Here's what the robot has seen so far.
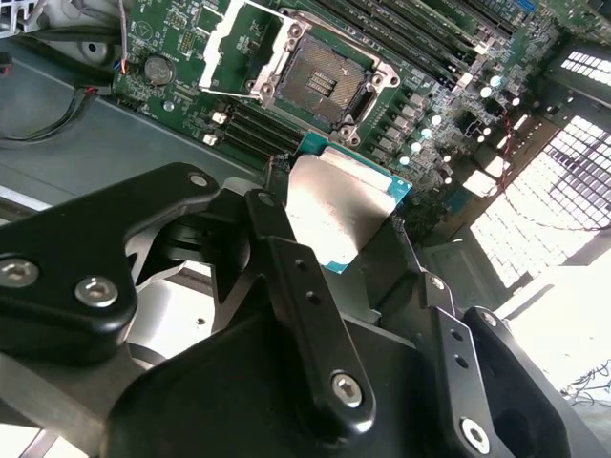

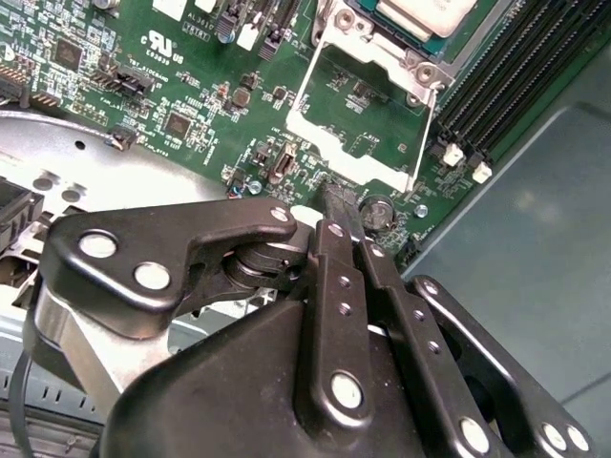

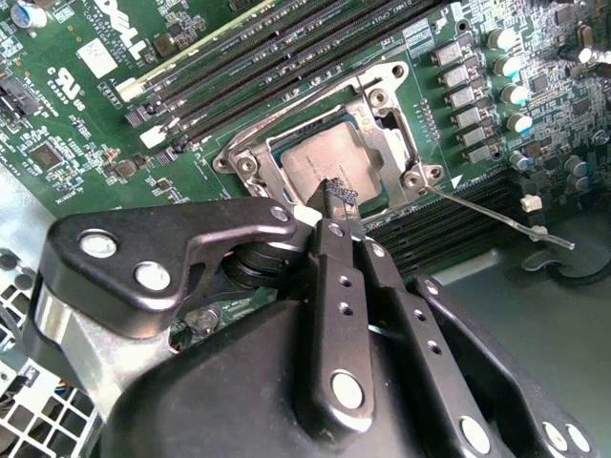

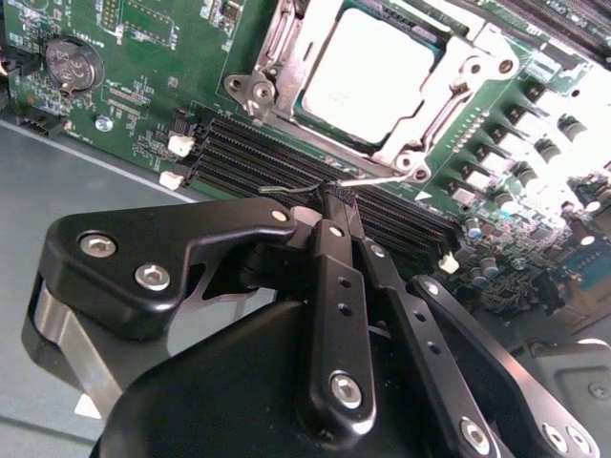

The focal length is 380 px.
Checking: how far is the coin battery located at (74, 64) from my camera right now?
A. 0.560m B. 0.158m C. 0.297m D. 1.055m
B
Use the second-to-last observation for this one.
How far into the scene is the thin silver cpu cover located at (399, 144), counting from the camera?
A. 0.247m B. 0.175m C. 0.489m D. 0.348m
B
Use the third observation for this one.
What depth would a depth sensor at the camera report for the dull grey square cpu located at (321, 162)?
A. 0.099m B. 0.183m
B
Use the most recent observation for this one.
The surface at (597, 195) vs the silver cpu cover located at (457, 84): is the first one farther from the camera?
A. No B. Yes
B
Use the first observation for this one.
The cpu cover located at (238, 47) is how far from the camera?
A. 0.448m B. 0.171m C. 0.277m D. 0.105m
C
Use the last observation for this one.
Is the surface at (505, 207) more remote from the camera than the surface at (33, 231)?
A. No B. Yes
B
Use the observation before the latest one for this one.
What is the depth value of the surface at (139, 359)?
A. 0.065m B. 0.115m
A
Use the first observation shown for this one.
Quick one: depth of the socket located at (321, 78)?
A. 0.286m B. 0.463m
A
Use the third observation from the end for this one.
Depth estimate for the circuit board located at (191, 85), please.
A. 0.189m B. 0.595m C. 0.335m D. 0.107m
A
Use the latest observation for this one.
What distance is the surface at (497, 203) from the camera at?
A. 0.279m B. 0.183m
B
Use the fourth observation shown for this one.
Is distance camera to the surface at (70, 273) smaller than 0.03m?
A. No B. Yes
A
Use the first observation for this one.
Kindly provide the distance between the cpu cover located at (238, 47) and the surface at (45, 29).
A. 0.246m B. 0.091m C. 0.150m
C
